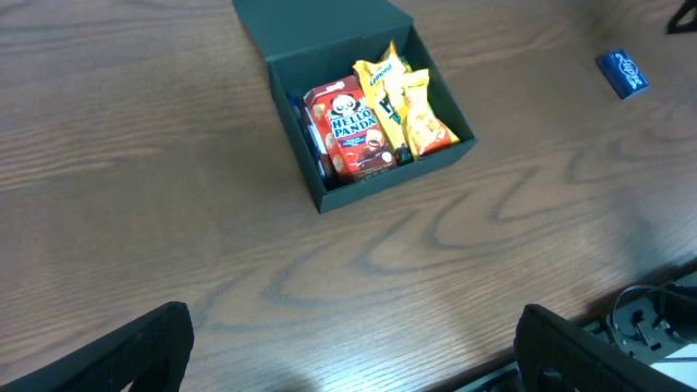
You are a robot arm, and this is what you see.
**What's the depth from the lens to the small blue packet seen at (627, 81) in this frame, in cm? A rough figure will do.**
The range from the camera to the small blue packet seen at (627, 81) is 55 cm.

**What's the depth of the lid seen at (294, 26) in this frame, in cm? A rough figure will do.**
The range from the camera to the lid seen at (294, 26) is 45 cm.

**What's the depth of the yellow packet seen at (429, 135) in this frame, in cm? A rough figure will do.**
The range from the camera to the yellow packet seen at (429, 135) is 44 cm.

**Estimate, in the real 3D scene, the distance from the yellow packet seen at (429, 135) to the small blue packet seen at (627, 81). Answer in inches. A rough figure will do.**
The straight-line distance between the yellow packet seen at (429, 135) and the small blue packet seen at (627, 81) is 14 in.

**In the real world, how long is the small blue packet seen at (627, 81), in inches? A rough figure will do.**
Tip to tip, the small blue packet seen at (627, 81) measures about 3 in.

